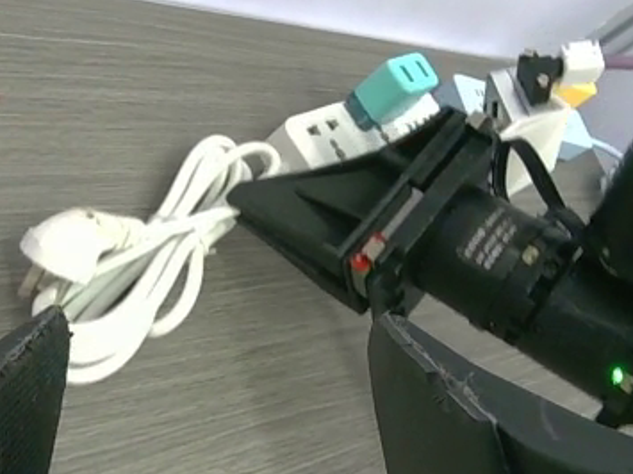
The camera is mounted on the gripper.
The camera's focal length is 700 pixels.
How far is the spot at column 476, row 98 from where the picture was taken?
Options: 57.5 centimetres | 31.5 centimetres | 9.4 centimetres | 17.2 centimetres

57.5 centimetres

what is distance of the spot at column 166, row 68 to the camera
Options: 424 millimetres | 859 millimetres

424 millimetres

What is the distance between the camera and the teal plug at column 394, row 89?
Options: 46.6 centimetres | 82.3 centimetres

46.6 centimetres

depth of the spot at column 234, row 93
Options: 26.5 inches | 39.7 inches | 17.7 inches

17.7 inches

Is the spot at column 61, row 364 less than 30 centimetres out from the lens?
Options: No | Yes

Yes

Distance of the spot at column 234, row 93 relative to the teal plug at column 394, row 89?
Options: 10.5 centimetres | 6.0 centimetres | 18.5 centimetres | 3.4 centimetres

10.5 centimetres

